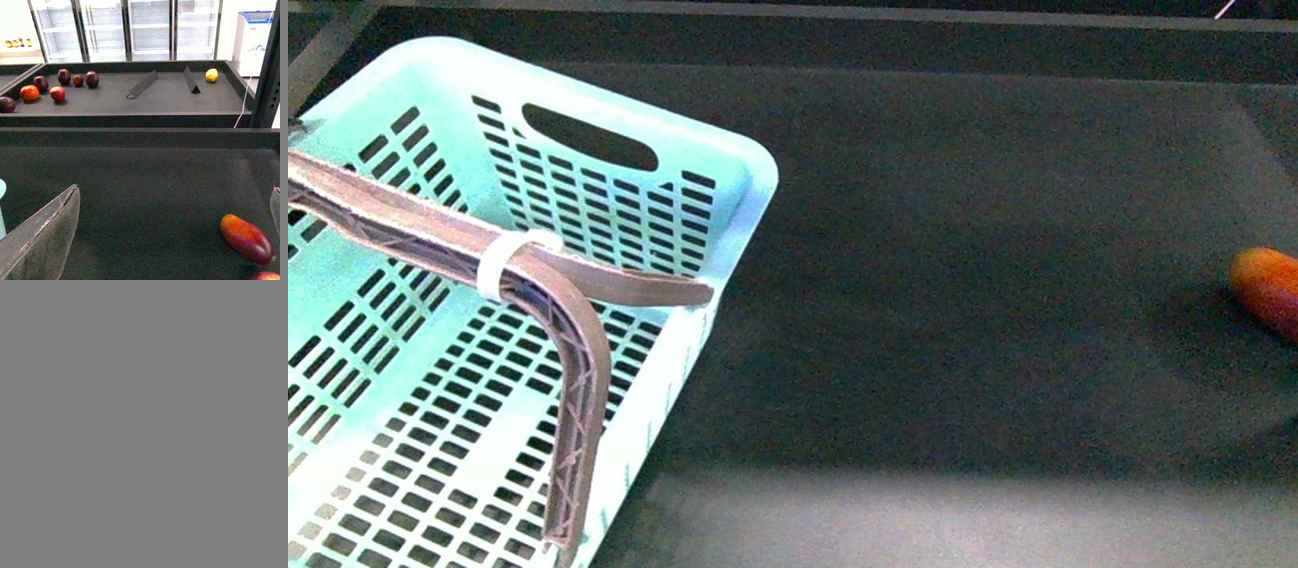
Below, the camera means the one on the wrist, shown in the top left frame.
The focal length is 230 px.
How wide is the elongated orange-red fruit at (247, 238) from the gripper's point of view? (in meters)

Around 0.065m across.

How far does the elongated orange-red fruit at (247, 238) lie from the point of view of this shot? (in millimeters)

Roughly 472mm from the viewpoint.

